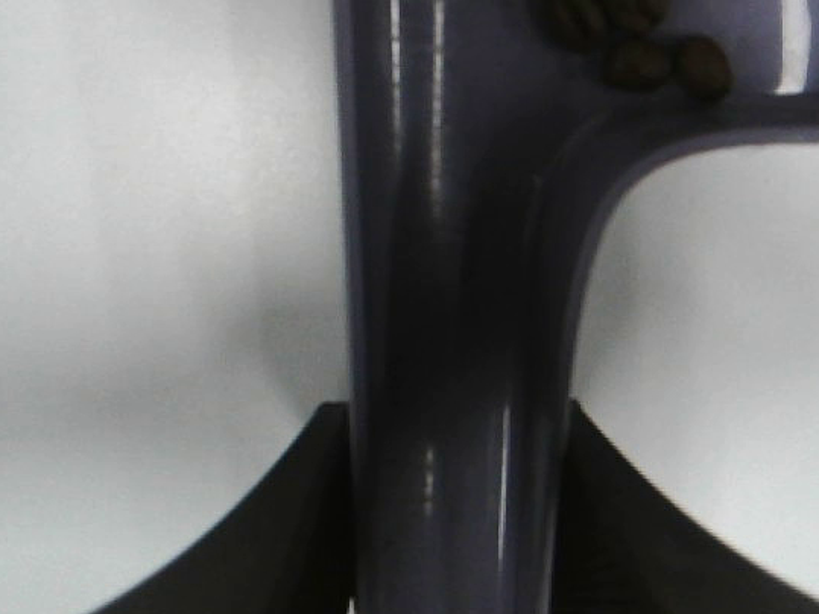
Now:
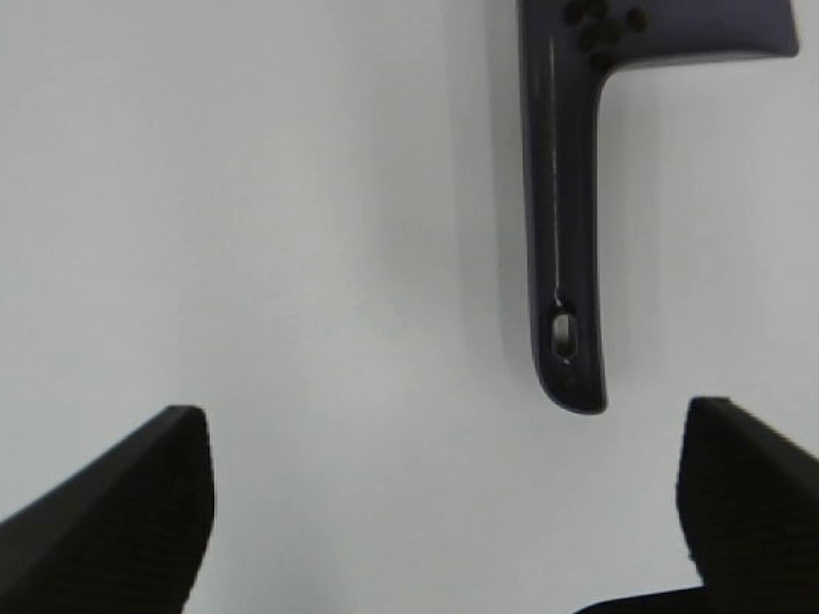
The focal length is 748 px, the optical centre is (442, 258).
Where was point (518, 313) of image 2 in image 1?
out of view
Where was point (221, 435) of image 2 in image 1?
out of view
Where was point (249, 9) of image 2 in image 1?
out of view
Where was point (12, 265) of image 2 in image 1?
out of view
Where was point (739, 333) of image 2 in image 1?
out of view
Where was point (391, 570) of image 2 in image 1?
out of view
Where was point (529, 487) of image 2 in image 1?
out of view
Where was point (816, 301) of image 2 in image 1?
out of view
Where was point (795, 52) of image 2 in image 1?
out of view
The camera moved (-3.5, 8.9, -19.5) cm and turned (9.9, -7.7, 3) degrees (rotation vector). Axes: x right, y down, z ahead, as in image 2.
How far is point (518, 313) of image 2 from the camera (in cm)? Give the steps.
Match in image 1: out of view, so can't triangulate
Estimated depth ≈ 32.8 cm
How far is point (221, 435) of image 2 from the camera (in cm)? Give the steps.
Match in image 1: out of view, so can't triangulate
Estimated depth ≈ 33.9 cm
